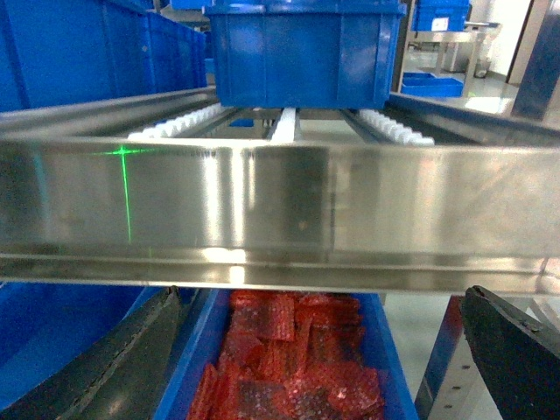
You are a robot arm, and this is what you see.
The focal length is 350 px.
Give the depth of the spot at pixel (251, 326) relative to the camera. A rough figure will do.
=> Approximately 73 centimeters
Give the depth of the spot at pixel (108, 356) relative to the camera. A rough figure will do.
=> Approximately 7 centimeters
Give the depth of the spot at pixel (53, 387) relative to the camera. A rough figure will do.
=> Approximately 6 centimeters
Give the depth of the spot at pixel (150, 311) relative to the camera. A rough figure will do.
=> Approximately 9 centimeters
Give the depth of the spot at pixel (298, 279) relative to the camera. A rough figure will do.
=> Approximately 25 centimeters
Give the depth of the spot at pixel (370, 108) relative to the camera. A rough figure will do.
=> Approximately 66 centimeters
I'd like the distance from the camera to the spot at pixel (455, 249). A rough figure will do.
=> Approximately 23 centimeters
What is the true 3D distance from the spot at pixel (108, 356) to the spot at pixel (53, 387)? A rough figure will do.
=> Approximately 1 centimeter
